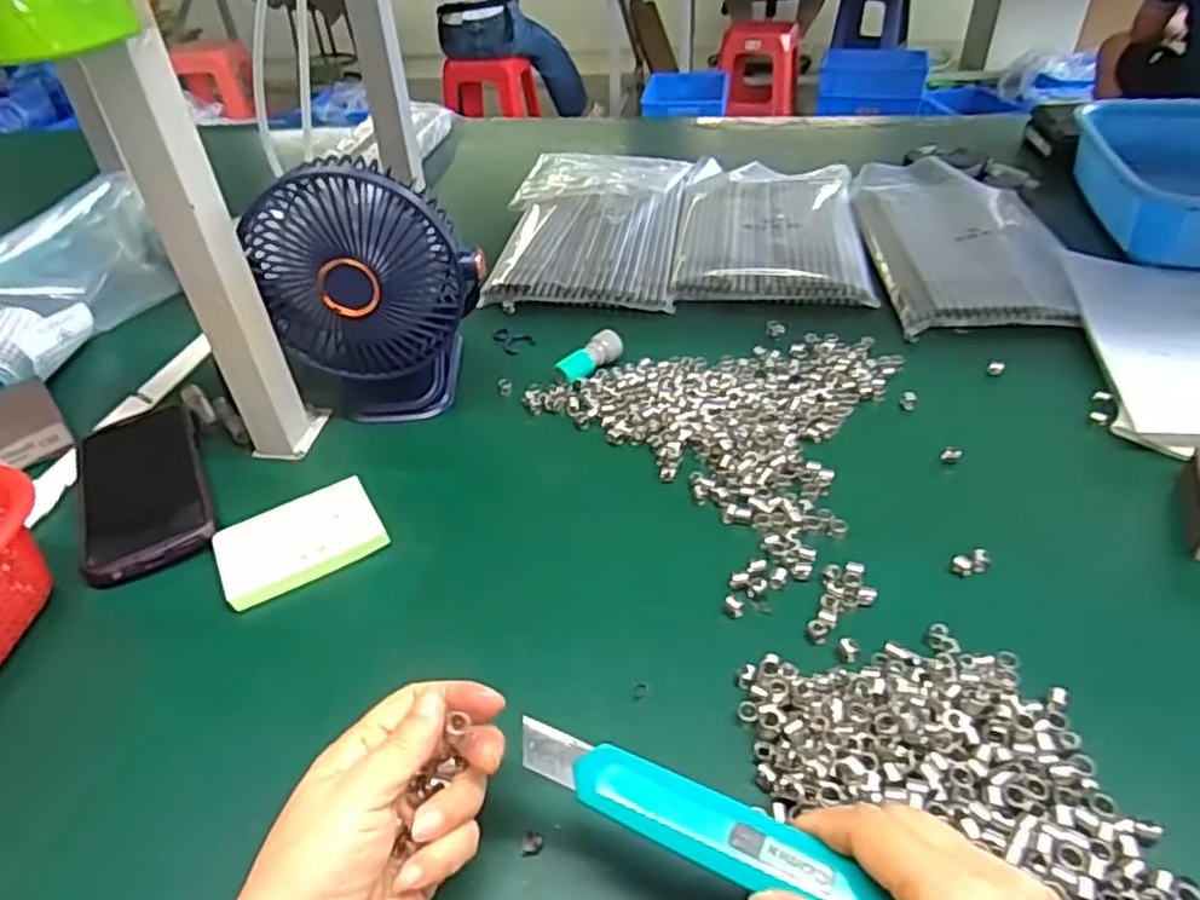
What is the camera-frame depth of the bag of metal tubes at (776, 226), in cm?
79.2
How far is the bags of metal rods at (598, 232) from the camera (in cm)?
80.3
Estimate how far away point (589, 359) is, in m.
0.60
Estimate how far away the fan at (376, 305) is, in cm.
53.8
